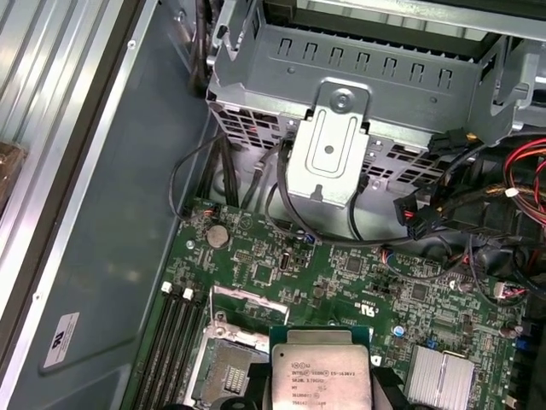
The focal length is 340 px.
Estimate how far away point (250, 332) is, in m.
0.25
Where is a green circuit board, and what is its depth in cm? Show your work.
Location: (330, 285)
Opposite edges: (184, 223), (511, 360)
Span in the image = √((511 − 184)² + (360 − 223)²) = 355 px
Actual span ≈ 26.6 cm
Depth = focal length × actual span / span in the image = 340 × 26.6 / 355 = 25.5 cm
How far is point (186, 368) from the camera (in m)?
0.26
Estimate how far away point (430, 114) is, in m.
0.20
